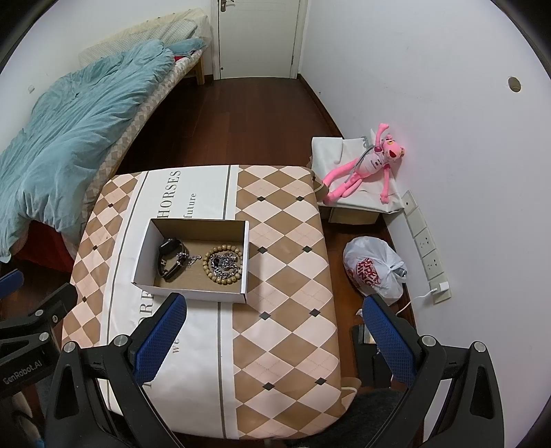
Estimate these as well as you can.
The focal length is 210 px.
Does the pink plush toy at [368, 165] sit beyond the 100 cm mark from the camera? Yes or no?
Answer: No
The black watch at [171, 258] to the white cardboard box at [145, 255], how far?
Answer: Approximately 6.3 cm
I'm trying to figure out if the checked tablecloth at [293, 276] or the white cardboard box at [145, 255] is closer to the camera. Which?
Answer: The white cardboard box
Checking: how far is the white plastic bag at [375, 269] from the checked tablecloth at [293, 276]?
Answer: Approximately 42.9 cm
